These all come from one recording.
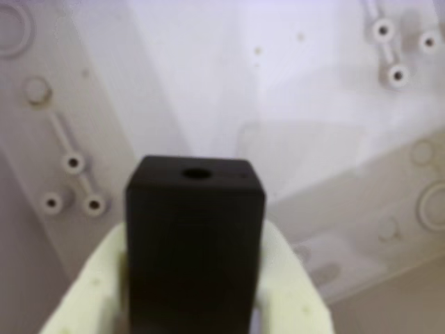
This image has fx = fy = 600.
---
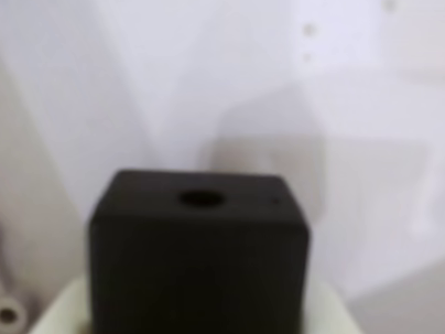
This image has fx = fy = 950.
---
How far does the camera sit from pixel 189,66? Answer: 0.116 metres
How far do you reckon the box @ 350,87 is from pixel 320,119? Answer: 0.005 metres
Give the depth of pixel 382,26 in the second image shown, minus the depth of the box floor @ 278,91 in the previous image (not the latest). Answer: -0.033 metres
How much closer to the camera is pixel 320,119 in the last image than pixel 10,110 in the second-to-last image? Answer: 0.029 metres
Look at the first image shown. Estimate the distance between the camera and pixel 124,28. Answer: 0.146 metres
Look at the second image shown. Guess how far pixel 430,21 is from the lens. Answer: 0.117 metres
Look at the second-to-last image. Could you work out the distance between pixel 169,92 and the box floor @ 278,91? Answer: 0.027 metres
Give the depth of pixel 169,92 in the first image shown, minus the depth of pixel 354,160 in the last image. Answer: 0.030 metres
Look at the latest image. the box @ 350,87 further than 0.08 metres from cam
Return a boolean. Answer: True
